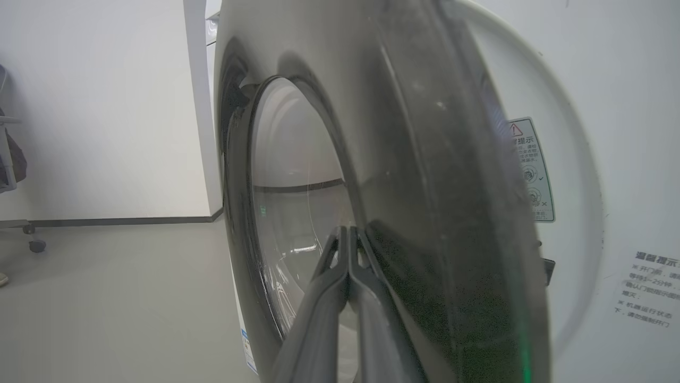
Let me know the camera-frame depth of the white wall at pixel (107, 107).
118.0 centimeters.
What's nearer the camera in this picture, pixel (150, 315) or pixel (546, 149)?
Pixel (546, 149).
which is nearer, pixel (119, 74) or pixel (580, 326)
Pixel (580, 326).
